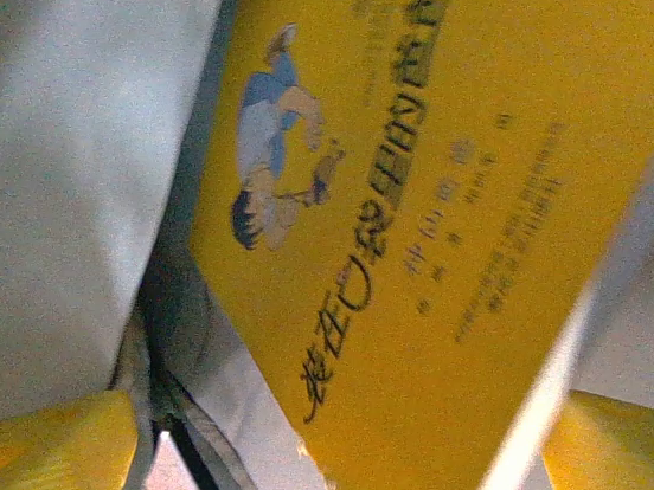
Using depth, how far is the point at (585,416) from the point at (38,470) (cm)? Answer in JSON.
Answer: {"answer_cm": 8.6}
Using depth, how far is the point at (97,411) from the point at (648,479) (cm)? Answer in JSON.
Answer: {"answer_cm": 8.7}
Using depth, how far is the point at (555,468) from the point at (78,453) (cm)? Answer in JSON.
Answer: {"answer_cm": 8.6}
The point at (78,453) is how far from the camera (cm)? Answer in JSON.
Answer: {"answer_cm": 7.5}
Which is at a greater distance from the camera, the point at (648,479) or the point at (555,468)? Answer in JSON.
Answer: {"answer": "point at (555,468)"}
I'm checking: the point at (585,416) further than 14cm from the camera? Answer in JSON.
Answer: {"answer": false}
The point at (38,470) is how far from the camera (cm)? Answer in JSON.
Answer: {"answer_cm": 6.5}
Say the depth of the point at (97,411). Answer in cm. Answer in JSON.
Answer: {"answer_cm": 8.1}
